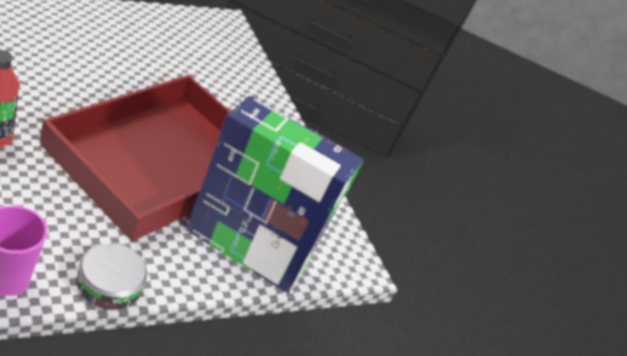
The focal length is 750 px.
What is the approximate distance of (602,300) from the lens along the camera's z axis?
2563 millimetres

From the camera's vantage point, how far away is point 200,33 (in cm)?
143.2

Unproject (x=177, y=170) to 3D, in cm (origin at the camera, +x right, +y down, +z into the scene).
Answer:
(-20.5, -1.1, 111.7)

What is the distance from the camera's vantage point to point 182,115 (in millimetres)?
1220

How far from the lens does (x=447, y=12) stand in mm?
2283

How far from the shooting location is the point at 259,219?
0.97 metres

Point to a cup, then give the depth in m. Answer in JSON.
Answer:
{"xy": [14, 236], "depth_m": 0.862}

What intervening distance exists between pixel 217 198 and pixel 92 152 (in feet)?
0.77

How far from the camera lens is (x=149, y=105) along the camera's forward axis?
3.920 ft

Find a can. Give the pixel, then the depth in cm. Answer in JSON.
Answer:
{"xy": [112, 276], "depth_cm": 88.7}

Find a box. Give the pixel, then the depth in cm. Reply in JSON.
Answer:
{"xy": [270, 192], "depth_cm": 94.0}

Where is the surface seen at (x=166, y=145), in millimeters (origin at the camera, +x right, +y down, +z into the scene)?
(-229, -51, 1151)

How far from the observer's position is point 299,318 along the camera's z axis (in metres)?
2.04

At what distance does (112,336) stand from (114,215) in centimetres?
88.3

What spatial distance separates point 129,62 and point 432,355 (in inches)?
49.56

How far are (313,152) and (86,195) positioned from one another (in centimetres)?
33.8

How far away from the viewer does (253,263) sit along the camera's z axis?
101.4cm
